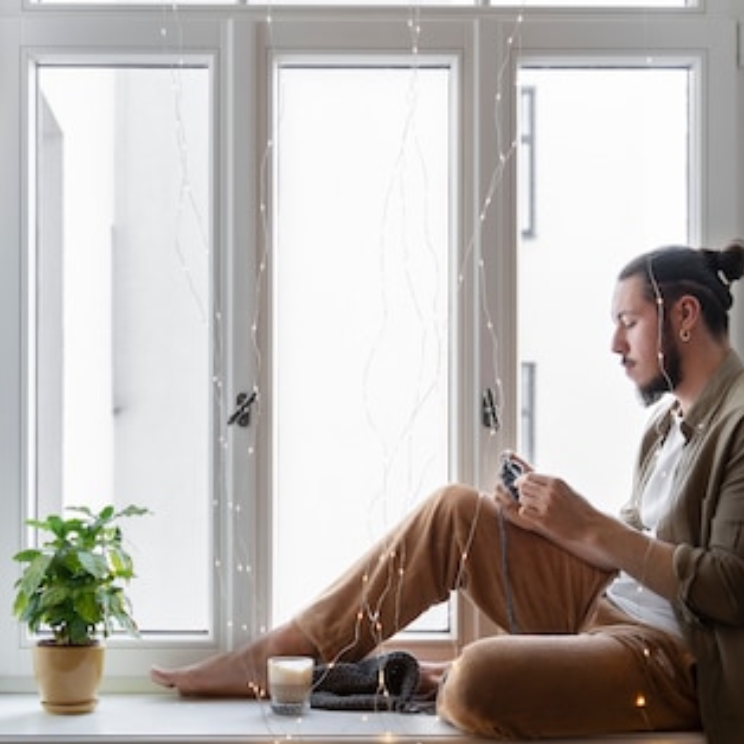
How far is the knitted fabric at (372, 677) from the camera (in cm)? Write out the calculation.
Edges: (313, 680), (420, 681)
Real size: about 17.5 cm
Size in pixels = sqrt((420 - 313)^2 + (681 - 680)^2) = 107 px
Focal length: about 1380 px
Distance = focal length * real size / size in pixels = 1380 * 17.5 / 107 = 225.7 cm
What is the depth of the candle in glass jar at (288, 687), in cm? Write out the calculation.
Edges: (292, 657), (292, 716)
Real size: about 9.2 cm
Size in pixels = 716 - 657 = 59 px
Distance = focal length * real size / size in pixels = 1380 * 9.2 / 59 = 215.2 cm
